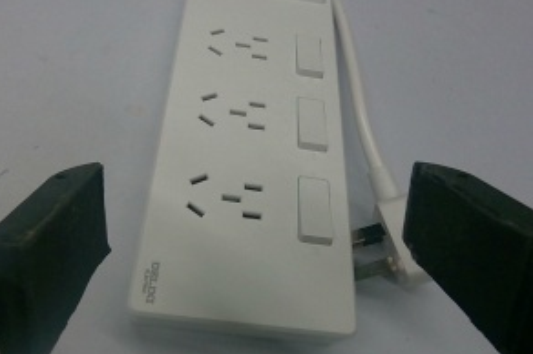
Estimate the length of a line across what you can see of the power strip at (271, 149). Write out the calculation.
Real span ≈ 8.4 cm
Edges: (161, 134), (343, 159)
Apparent span = sqrt((343 - 161)^2 + (159 - 134)^2) = 184 px
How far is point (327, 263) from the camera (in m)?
0.16
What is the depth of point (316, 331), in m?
0.14
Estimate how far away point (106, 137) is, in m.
0.20
